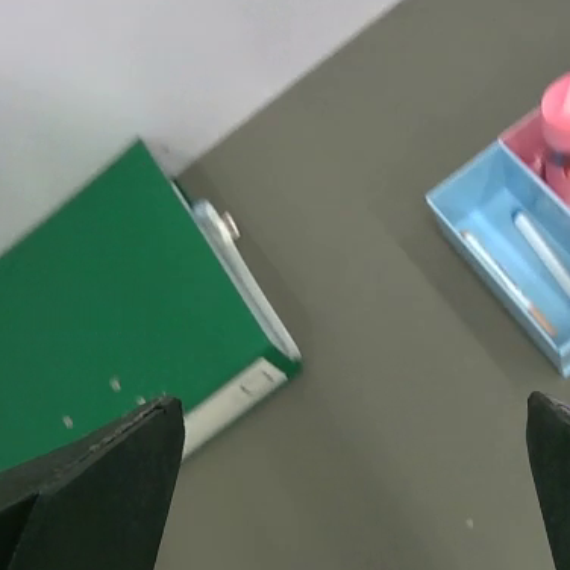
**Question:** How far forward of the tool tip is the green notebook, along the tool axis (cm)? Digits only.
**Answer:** 28.1

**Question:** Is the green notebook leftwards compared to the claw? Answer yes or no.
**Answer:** yes

